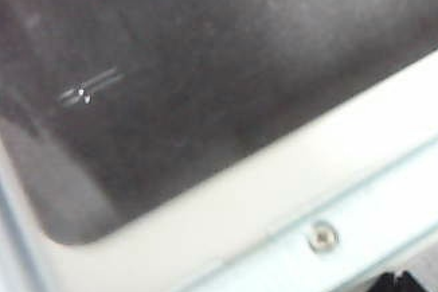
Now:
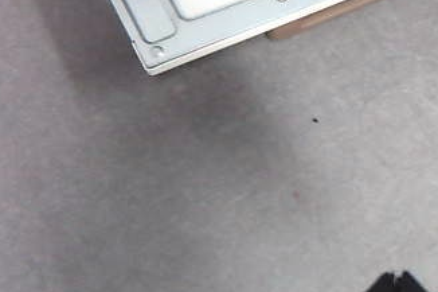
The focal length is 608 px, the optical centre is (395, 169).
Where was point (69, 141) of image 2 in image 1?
out of view
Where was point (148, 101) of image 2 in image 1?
out of view
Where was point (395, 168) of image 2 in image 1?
out of view
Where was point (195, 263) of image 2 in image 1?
out of view
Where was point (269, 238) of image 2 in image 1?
out of view
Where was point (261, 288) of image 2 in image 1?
out of view
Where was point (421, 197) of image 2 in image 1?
out of view
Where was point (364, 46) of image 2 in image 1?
out of view
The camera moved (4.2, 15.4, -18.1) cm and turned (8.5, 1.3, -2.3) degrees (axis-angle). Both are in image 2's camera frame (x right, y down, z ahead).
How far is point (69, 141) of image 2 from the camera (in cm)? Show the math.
Same point in image 1: out of view, so can't triangulate
Depth ≈ 35.2 cm
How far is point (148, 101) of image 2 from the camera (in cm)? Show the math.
Same point in image 1: out of view, so can't triangulate
Depth ≈ 36.7 cm
